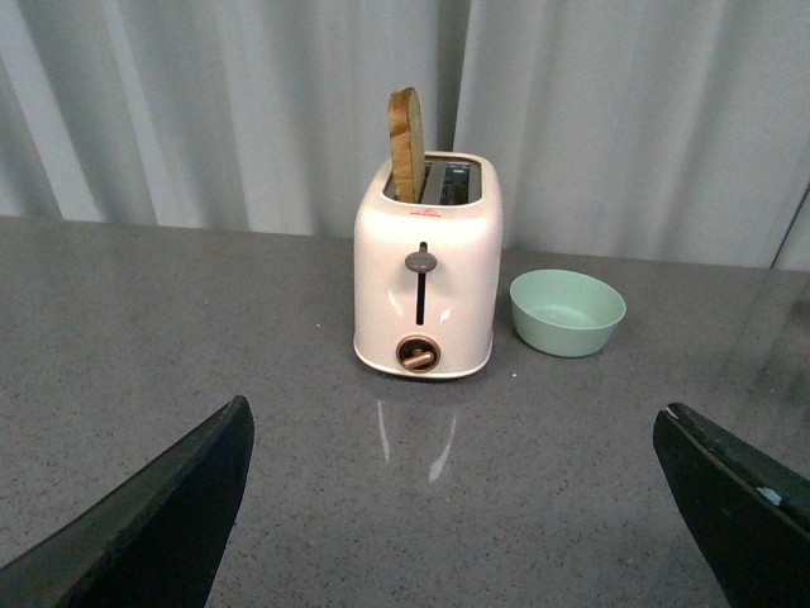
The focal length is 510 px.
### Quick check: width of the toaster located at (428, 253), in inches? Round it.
about 5 inches

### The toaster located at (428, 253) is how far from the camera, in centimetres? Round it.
about 39 centimetres

